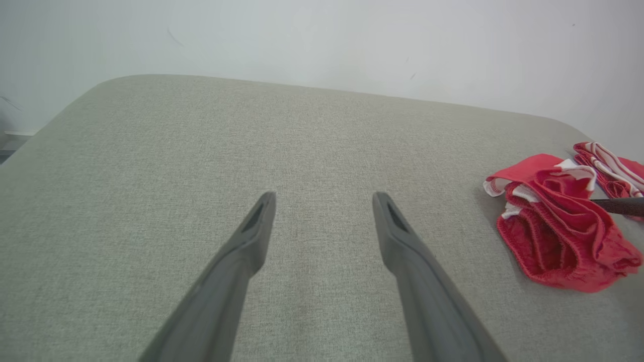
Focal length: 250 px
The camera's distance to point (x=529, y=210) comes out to 23.3 cm.
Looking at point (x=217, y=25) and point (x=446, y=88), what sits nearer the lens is point (x=217, y=25).
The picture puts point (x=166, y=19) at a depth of 49.8 cm.
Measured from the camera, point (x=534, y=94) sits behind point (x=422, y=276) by 62.4 cm.
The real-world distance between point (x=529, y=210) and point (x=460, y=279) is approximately 10.1 cm.
